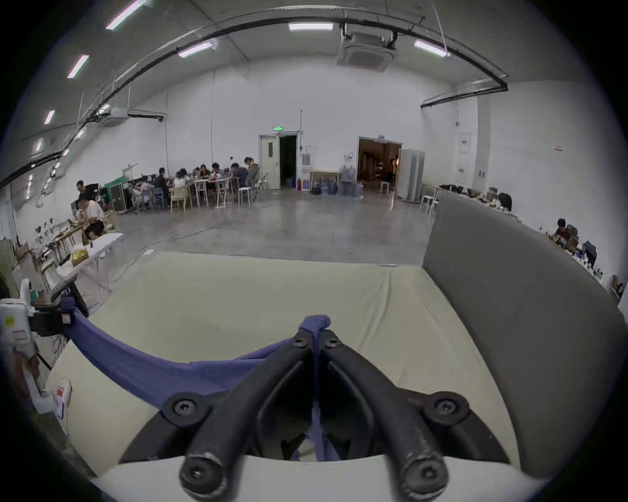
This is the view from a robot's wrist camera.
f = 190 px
What distance is pixel column 247, row 290 from the camera at?
A) 1.90 m
B) 0.87 m
B
How far is pixel column 277, row 105 from where the picture was taken?
A) 2.65 m
B) 5.10 m
B
Find the distance between pixel column 264, row 216 and the camera.
A) 1.57 m
B) 1.02 m
C) 3.70 m
D) 2.41 m
C
For this image, determine the depth of pixel column 415, row 308.
A) 0.75 m
B) 0.36 m
A
Estimate the distance from the camera to pixel column 175, row 144.
A) 2.53 m
B) 5.46 m
B
Pixel column 353, row 220 nearer to the lens than pixel column 178, row 137?
A) Yes
B) No
A
